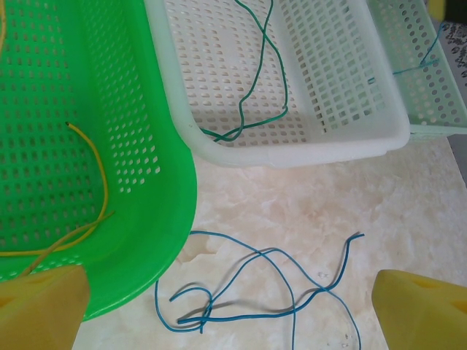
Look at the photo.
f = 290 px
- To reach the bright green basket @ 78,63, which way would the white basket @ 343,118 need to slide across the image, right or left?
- Left
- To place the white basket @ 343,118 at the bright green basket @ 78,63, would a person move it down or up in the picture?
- Up
